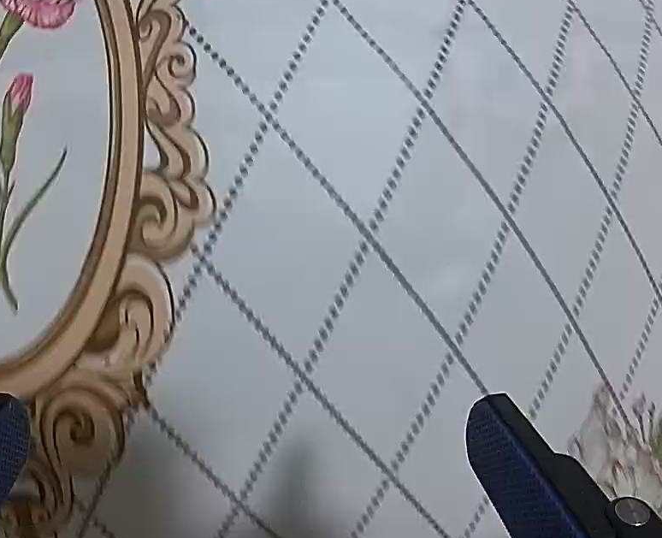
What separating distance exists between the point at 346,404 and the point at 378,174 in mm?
101

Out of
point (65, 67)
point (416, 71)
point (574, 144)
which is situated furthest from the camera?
point (574, 144)

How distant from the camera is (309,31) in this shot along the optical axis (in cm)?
21.6

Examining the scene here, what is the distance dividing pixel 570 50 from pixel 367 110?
12.5cm

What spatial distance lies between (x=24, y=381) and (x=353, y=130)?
0.593 ft

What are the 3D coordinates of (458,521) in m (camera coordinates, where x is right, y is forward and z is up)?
(0.069, 0.245, -0.128)

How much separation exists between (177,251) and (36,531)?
6.09 inches

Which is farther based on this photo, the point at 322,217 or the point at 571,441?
the point at 571,441

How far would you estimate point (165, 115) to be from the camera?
205mm

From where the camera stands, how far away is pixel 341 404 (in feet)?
0.747

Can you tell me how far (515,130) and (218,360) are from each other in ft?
0.570

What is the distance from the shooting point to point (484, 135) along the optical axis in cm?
23.6

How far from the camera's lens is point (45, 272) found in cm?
19.8

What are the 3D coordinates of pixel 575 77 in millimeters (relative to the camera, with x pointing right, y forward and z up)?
(133, 246, 98)

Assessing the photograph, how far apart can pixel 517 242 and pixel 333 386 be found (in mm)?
109

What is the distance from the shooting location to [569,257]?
0.249 meters

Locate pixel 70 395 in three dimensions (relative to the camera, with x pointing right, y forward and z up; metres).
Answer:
(-0.110, 0.203, -0.056)

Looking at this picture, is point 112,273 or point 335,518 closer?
point 112,273

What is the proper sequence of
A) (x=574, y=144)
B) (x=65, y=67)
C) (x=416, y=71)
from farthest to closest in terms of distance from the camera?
(x=574, y=144), (x=416, y=71), (x=65, y=67)

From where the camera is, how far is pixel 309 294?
22.2cm

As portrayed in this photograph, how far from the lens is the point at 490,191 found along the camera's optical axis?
0.779 feet

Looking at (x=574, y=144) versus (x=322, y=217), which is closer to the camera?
(x=322, y=217)

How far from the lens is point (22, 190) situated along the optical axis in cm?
19.4
